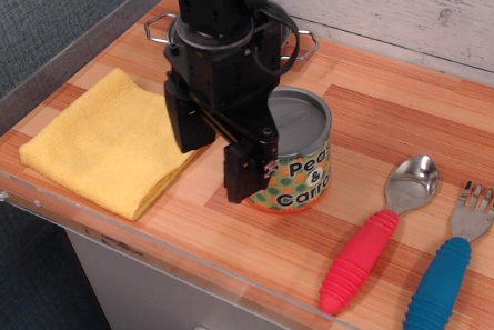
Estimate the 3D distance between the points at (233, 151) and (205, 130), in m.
0.075
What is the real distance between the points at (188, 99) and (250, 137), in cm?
6.2
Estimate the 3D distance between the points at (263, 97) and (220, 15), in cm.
6.3
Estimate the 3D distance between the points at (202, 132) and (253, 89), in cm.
7.1
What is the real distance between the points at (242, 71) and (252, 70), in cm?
0.7
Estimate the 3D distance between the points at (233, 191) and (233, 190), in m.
0.001
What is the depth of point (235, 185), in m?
0.390
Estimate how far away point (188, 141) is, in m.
0.436
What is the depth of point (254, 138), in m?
0.362
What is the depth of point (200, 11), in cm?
33.9
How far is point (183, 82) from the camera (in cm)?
40.9
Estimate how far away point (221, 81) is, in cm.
36.4
